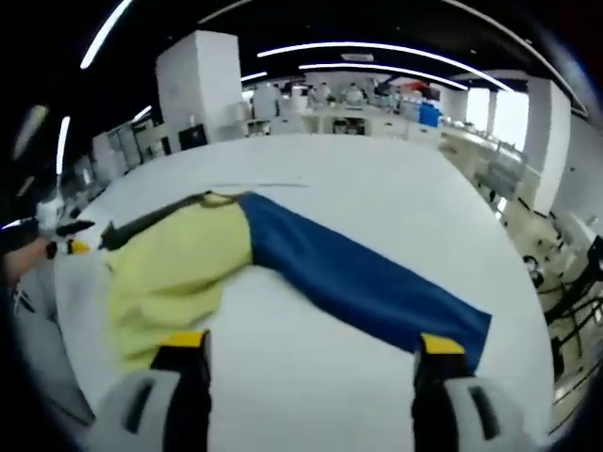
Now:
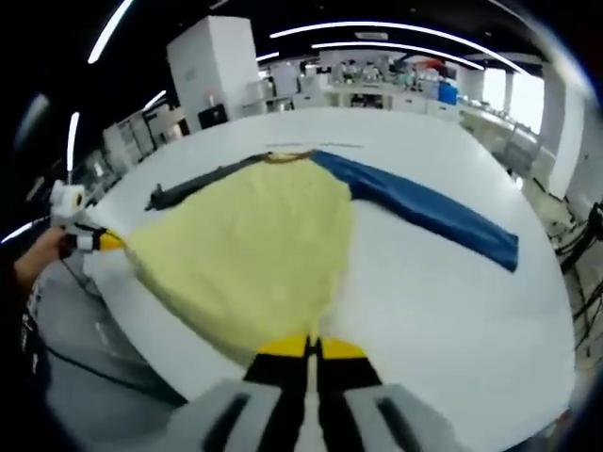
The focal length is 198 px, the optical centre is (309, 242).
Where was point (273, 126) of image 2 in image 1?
[228, 158]
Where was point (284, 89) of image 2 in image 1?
[262, 112]
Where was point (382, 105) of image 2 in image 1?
[363, 129]
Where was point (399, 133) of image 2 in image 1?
[356, 164]
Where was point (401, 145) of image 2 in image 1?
[353, 181]
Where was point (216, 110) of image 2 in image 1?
[195, 131]
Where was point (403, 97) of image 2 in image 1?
[383, 120]
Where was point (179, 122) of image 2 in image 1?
[162, 140]
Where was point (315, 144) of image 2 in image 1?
[252, 184]
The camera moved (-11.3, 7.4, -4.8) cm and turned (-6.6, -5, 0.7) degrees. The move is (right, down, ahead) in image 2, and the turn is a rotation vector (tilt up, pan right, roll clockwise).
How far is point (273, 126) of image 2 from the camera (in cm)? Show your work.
In image 1: (228, 158)
Lens distortion: too large to triangulate
Depth ≈ 70.1 cm
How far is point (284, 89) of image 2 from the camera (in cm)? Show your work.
In image 1: (262, 112)
Lens distortion: too large to triangulate
Depth ≈ 193.0 cm
